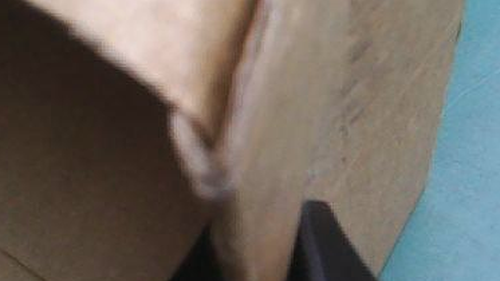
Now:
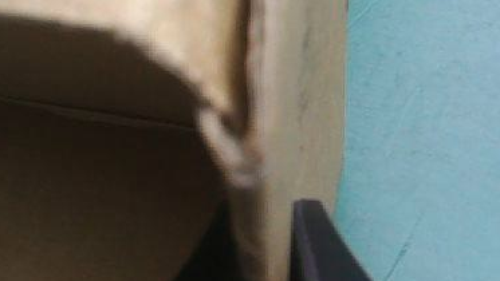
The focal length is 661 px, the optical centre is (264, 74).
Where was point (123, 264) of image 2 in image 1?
hidden
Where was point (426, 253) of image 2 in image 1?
out of view
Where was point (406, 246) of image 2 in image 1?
out of view
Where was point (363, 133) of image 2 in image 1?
out of view
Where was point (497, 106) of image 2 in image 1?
out of view
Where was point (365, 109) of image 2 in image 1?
out of view
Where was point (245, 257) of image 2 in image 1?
on the gripper
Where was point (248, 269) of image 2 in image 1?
on the gripper
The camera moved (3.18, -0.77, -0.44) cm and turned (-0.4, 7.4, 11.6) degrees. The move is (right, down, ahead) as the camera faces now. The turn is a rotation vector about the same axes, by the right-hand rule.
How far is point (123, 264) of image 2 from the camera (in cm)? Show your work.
Same point in image 1: hidden, so can't triangulate
Estimated depth ≈ 20.9 cm
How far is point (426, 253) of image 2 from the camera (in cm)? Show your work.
Same point in image 1: out of view, so can't triangulate
Estimated depth ≈ 22.6 cm
